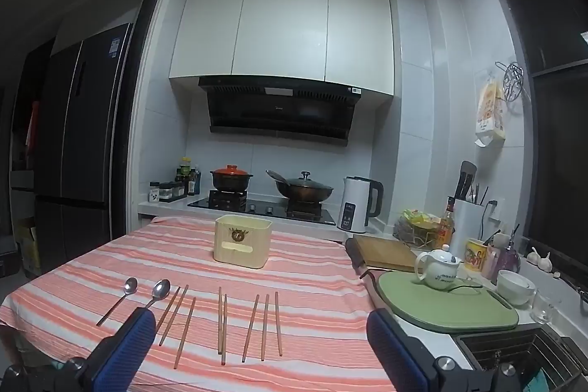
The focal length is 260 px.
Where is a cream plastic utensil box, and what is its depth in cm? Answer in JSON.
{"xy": [242, 238], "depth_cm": 75.3}
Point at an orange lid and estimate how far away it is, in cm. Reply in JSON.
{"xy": [230, 169], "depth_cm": 142.0}
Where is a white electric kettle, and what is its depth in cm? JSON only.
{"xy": [358, 190], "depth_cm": 105.3}
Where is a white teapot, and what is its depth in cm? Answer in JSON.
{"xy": [441, 265], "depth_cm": 50.8}
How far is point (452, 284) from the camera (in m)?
0.539
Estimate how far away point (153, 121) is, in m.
1.208
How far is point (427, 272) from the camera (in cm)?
53.8
